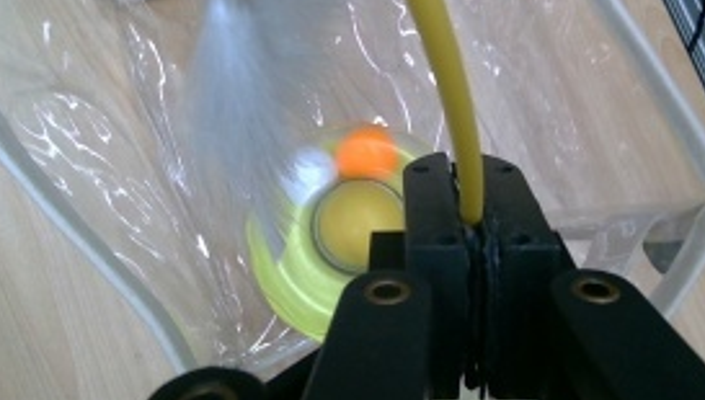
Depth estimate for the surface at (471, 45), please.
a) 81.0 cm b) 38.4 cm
b
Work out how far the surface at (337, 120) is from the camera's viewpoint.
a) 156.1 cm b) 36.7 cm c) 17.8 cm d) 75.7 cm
b
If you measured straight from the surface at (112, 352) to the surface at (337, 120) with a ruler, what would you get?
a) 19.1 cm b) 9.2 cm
a
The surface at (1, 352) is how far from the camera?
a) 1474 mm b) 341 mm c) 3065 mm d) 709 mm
b
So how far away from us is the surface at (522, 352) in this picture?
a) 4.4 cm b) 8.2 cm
b
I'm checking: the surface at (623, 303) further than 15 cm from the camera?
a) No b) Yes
a
